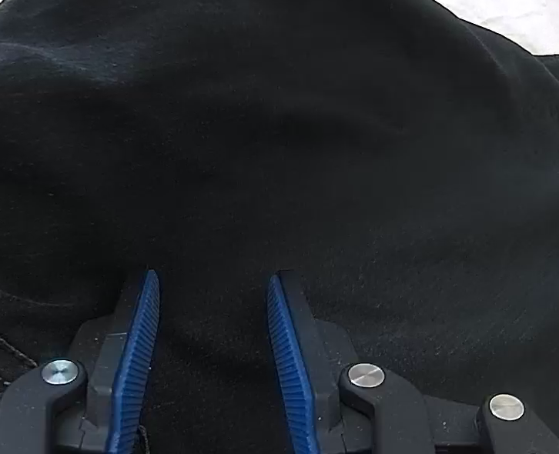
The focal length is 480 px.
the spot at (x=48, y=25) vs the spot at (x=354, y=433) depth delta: 35mm
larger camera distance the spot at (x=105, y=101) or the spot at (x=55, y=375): The spot at (x=105, y=101)
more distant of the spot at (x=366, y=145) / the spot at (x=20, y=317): The spot at (x=366, y=145)
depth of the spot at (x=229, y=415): 121mm
